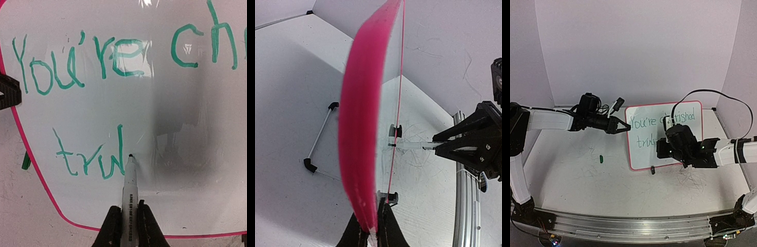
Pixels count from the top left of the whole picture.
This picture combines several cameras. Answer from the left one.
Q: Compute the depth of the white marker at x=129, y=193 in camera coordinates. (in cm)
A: 10.1
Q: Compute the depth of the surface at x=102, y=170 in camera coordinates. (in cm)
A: 15.4
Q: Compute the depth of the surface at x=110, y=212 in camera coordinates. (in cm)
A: 8.3
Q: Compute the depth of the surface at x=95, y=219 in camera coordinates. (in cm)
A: 19.3
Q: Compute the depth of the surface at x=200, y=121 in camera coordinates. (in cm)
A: 11.3
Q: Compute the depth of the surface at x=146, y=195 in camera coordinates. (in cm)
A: 15.6
